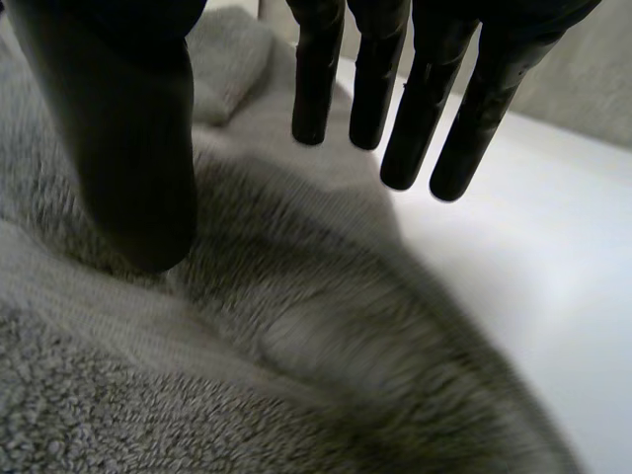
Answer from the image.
Operator: Depth estimate for point (619, 161), please. [millimetres]
Robot: 421
Operator: Depth estimate for point (548, 314), please. [millimetres]
Robot: 206
Operator: Depth estimate for point (525, 159), please. [millimetres]
Robot: 380
Operator: Depth estimate for point (612, 142), please. [millimetres]
Robot: 482
Operator: Depth estimate for point (549, 336), please. [millimetres]
Robot: 195
